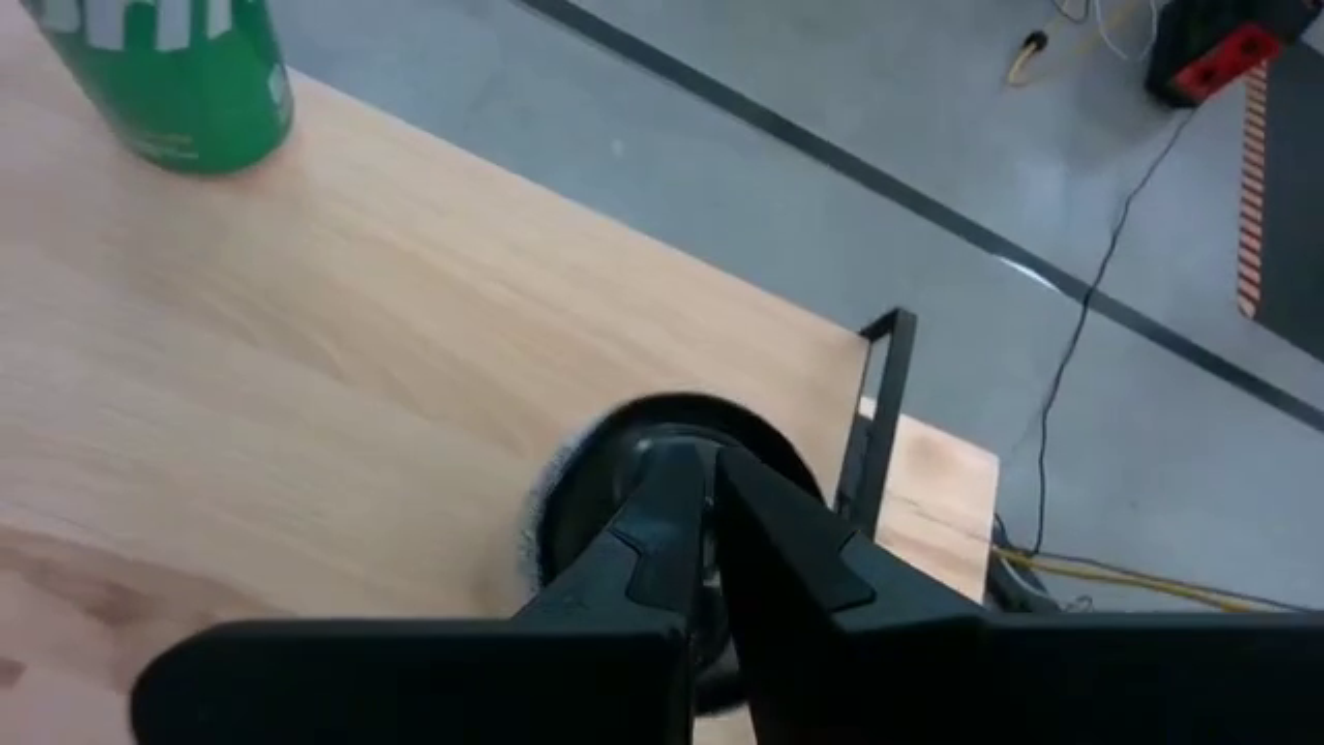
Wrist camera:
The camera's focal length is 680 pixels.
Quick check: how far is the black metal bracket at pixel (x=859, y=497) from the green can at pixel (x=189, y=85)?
283 millimeters.
